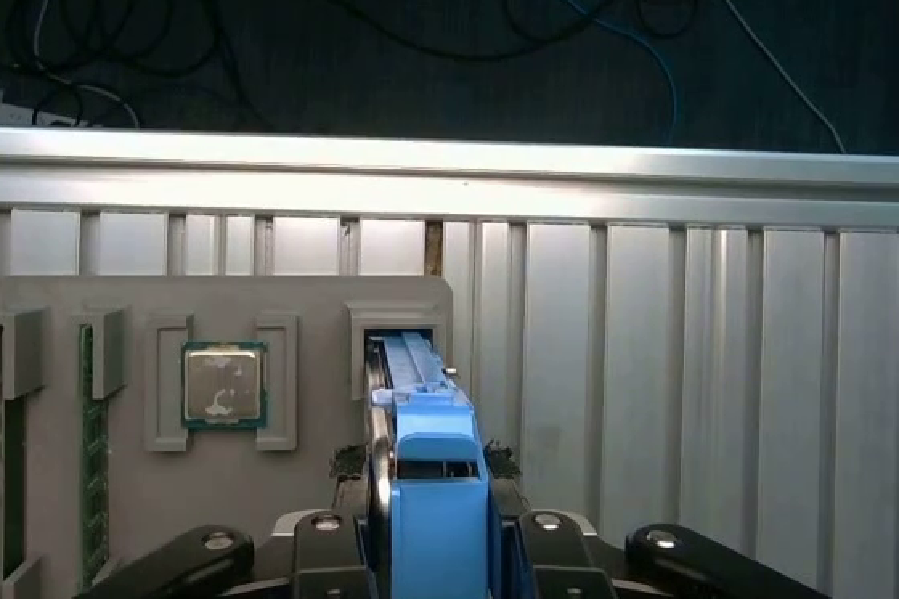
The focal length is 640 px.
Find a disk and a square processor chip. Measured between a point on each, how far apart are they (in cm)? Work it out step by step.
Disk: pixel (437, 482), depth ≈ 13.4 cm
Square processor chip: pixel (225, 384), depth ≈ 27.2 cm
Gap across the image ≈ 8.2 cm
Depth gap = 27.2 - 13.4 = 13.8 cm
Distance = √(gap across the image² + depth gap²) = √(8.2² + 13.8²) = 16.1 cm
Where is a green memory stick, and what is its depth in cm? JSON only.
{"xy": [87, 437], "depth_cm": 25.7}
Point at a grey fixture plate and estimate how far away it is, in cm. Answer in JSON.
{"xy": [313, 299], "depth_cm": 28.7}
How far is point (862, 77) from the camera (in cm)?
115.9
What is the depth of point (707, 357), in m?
0.307
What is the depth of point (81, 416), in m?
0.253
